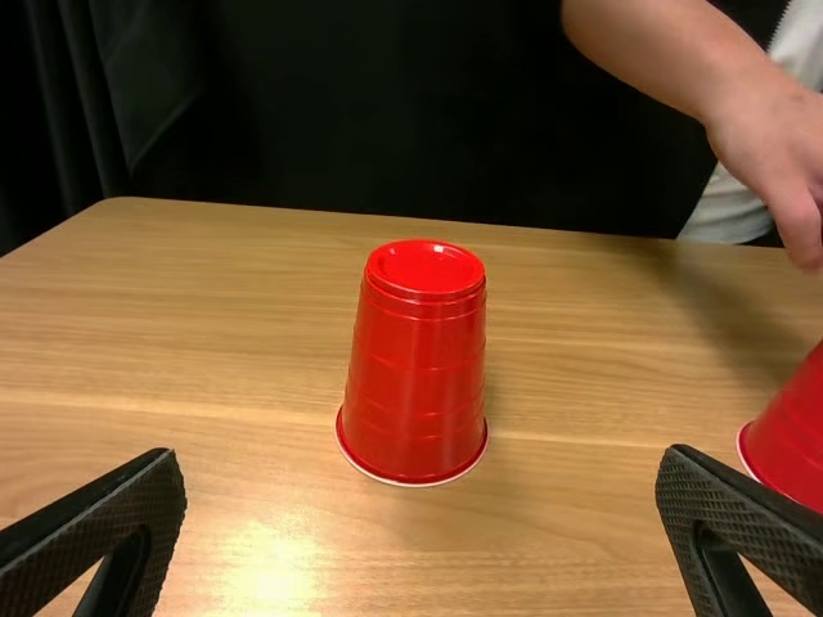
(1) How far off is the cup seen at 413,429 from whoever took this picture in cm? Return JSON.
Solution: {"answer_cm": 26.9}
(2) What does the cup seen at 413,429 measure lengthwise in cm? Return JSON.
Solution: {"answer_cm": 13.5}
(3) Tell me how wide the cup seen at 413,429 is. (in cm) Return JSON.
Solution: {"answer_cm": 7.2}
